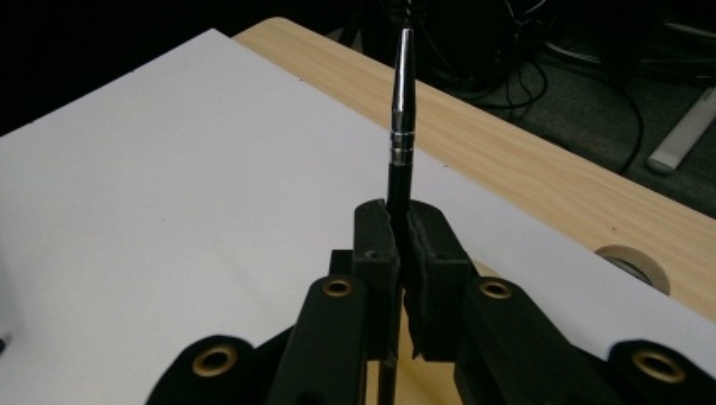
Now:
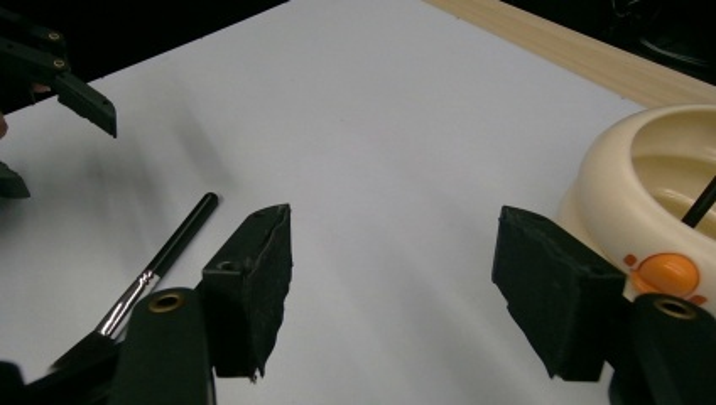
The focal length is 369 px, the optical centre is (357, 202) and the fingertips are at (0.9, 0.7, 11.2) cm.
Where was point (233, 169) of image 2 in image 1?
[28, 310]
